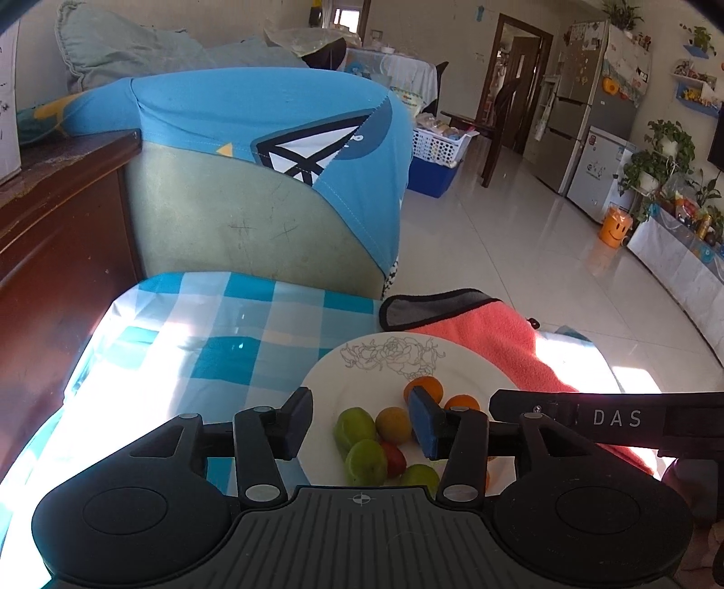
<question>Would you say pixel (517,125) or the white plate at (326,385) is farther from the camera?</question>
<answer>The farther one is pixel (517,125).</answer>
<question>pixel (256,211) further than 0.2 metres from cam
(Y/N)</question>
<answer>Y.</answer>
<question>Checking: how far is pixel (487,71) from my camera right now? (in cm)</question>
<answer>Somewhere near 351.5 centimetres.</answer>
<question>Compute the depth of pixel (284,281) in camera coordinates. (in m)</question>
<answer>Looks like 0.384 metres.</answer>
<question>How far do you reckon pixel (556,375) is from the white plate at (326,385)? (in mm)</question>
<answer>The distance is about 221 millimetres.</answer>
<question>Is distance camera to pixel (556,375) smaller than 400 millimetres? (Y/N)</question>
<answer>Y.</answer>
